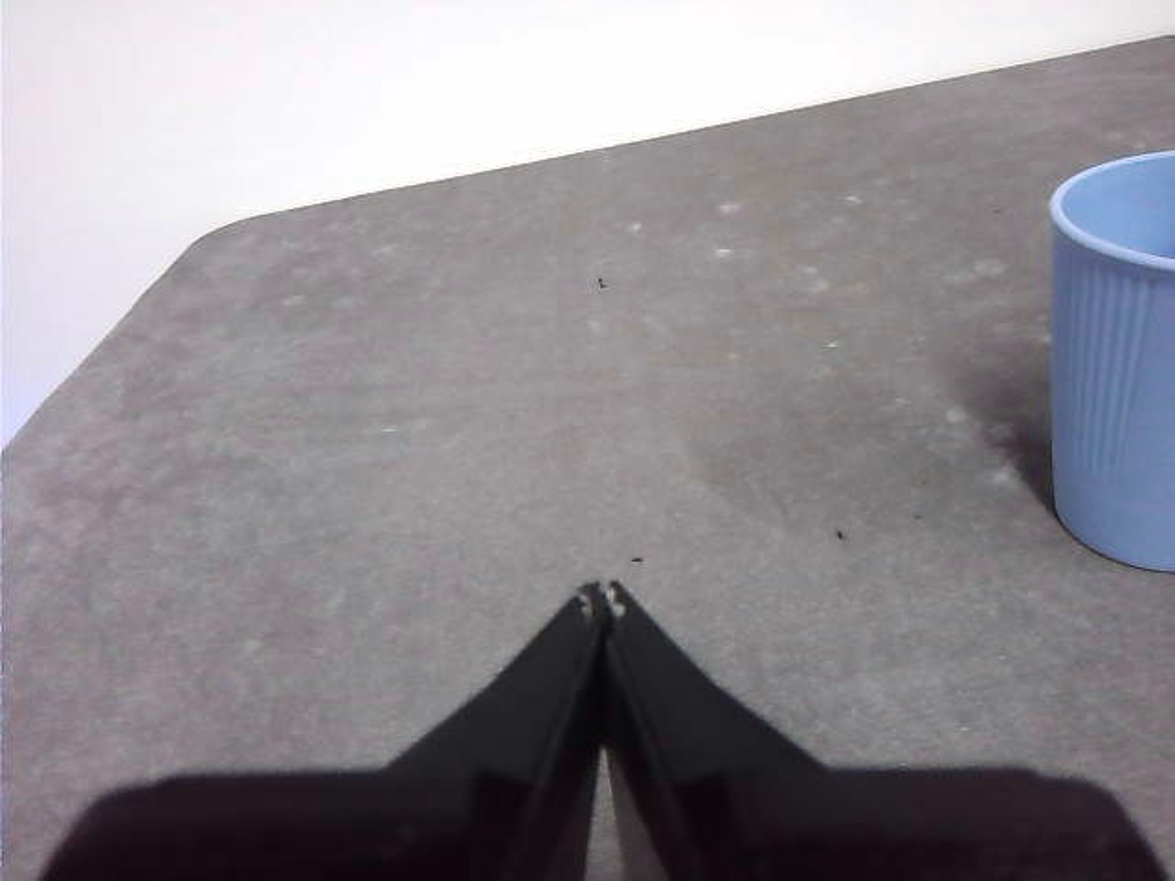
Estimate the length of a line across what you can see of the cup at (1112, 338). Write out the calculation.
Physical span ≈ 12.1 cm
Opposite edges: (1112, 162), (1112, 557)
Span in pixels = 557 − 162 = 395 px
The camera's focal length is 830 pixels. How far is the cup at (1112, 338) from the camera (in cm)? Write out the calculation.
Distance from the camera = focal length × physical span / span in pixels = 830 × 12.1 / 395 = 25.4 cm
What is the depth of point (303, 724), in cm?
27.1
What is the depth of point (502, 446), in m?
0.380
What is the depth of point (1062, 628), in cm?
24.8
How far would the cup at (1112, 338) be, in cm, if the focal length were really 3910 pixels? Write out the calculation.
Distance from the camera = focal length × physical span / span in pixels = 3910 × 12.1 / 395 = 119.8 cm
